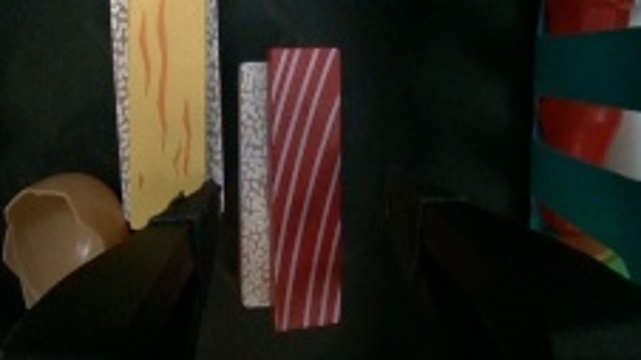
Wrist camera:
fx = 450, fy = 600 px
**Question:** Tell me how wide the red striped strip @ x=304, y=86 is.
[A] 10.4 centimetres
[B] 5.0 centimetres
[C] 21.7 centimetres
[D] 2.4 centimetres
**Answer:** D

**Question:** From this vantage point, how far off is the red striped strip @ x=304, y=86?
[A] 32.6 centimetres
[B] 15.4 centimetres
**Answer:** B

